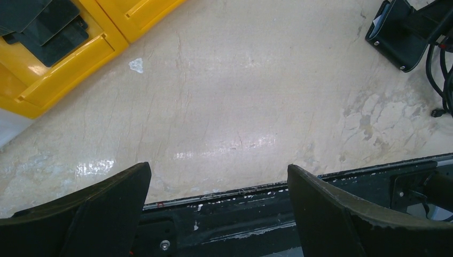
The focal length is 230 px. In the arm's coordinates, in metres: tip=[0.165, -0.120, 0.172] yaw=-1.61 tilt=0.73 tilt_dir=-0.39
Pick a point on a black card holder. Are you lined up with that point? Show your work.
Black card holder: at (398, 45)
Where the gripper would land if lowered vertically: (185, 129)
Offset right in the image ≈ 0.334 m
Offset up in the image ≈ 0.125 m
Image right, in the arm's axes = (cos(yaw), sin(yaw)) = (cos(-1.61), sin(-1.61)) = (-0.039, -0.999)
Image up, in the arm's axes = (-sin(yaw), cos(yaw)) = (0.999, -0.039)
Move = offset right × image right + offset up × image up = 0.334 × (-0.039, -0.999) + 0.125 × (0.999, -0.039) = (0.112, -0.339) m
Goal = tip + move = (0.165, -0.120) + (0.112, -0.339) = (0.277, -0.459) m
Length of the move = √(0.112² + (-0.339)²) = 0.357 m
Lined up (within 0.02 m)? 0.357 ≥ 0.02, so no
